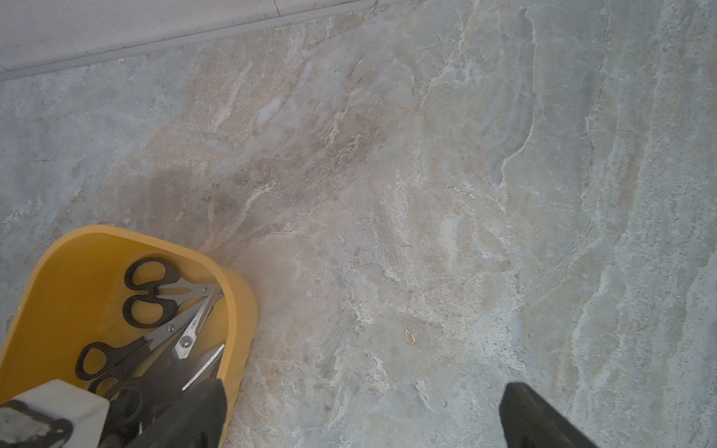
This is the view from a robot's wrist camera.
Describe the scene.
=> A yellow bin holding several pairs of dark-handled scissors sits at the lower left of a grey-beige, stone-patterned surface. A white object with dark markings is at the bottom-left corner, and dark gripper tips show along the bottom edge. The rest of the surface is mostly empty.
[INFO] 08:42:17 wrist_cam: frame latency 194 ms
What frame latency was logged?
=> 194 ms
please estimate depth for point (206, 245)
Measure in mm. Tell me briefly.
=> The z-distance from the camera to point (206, 245) is 287 millimetres.
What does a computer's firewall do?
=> It filters network traffic to block unwanted connections.
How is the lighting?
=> The lighting is soft and somewhat dim, with no harsh shadows.
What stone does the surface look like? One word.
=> Marble
